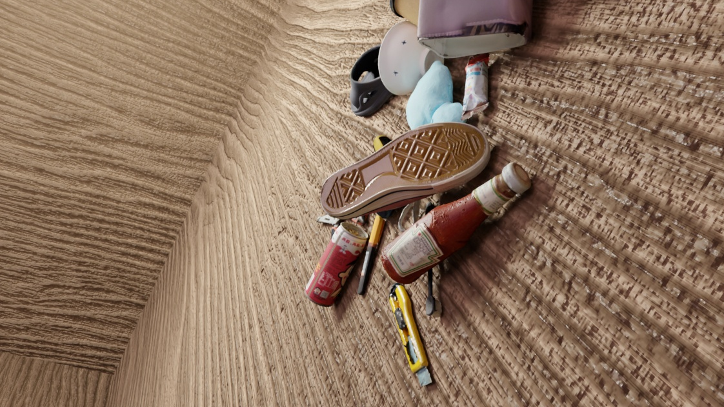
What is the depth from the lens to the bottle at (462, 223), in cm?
68.5
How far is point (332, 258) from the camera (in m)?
0.931
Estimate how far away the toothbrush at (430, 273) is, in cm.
75.4
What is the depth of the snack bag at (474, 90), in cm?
80.2
